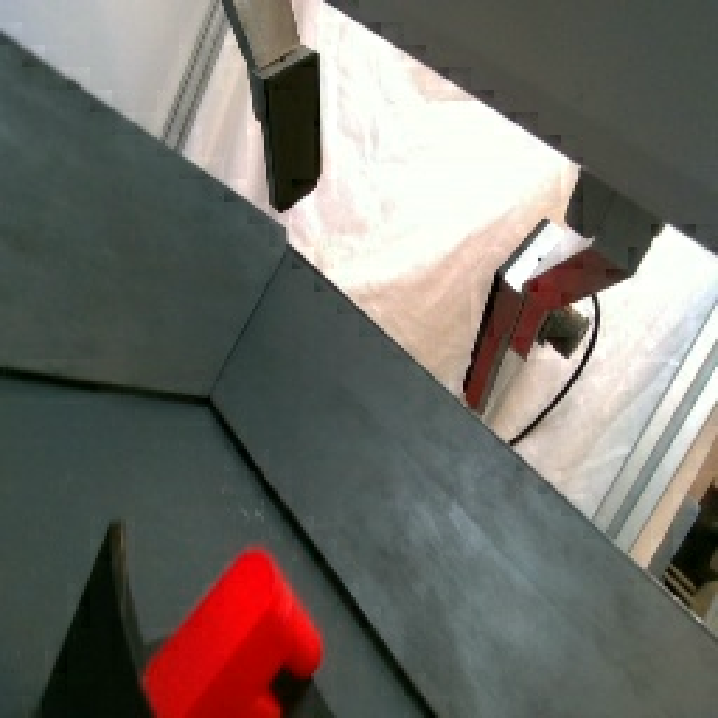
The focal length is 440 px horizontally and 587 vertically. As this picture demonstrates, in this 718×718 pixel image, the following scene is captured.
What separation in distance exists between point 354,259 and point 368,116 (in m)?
0.187

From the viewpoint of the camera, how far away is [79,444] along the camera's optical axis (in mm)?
325

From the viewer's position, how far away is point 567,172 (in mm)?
534

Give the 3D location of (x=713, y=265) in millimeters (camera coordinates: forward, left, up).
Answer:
(460, -384, 77)

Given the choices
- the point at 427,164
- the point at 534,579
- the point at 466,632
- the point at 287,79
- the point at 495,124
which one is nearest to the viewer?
the point at 287,79

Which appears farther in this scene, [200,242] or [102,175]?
[200,242]

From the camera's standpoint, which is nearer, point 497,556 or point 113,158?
point 497,556

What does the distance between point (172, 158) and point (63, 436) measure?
0.856ft

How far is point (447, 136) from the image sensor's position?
0.629 m

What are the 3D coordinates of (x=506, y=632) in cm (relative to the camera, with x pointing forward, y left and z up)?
(35.3, -12.6, -16.5)

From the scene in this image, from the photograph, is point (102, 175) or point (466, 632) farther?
point (102, 175)

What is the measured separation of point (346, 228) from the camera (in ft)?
2.254

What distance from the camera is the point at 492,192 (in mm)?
568

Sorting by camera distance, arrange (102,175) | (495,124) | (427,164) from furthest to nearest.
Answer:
(427,164), (495,124), (102,175)

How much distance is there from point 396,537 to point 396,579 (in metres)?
0.029

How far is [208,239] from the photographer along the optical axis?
0.506 m

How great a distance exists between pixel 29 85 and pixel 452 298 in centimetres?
46.8

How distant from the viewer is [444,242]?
59.0 centimetres

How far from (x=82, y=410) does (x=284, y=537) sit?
0.187 meters

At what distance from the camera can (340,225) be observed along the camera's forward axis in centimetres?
69.4

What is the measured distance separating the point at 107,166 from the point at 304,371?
0.246 metres

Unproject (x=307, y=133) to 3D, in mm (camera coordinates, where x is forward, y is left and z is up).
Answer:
(148, 15, 58)

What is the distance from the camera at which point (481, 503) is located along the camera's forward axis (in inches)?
16.32
